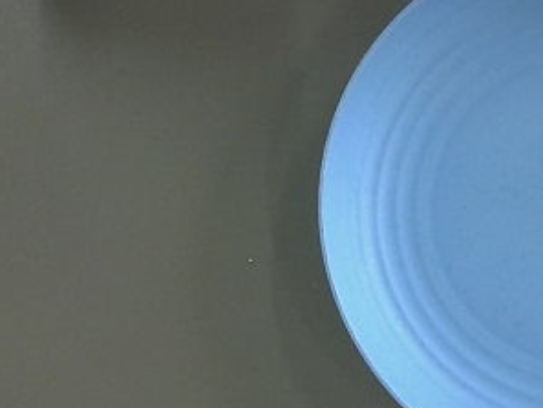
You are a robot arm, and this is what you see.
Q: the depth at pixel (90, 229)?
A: 40.2 cm.
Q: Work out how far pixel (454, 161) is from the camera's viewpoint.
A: 36.7 cm.
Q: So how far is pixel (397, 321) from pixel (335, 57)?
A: 12.3 cm.
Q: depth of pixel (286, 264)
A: 38.1 cm.
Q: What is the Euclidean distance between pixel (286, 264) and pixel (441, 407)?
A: 9.2 cm.
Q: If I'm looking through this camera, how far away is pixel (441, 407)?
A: 34.2 cm.
